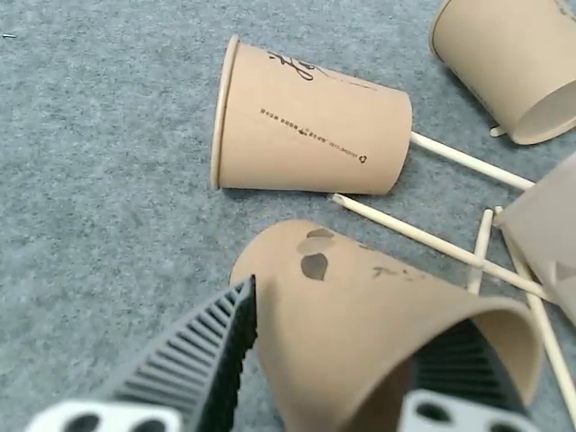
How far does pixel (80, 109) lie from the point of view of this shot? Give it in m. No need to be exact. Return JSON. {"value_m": 0.26}
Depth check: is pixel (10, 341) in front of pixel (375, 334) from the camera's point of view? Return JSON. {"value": false}
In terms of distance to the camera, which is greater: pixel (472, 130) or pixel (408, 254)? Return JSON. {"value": "pixel (472, 130)"}
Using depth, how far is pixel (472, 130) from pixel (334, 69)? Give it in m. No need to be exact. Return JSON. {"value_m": 0.10}
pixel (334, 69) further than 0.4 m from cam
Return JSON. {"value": false}
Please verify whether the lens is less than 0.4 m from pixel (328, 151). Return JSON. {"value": true}
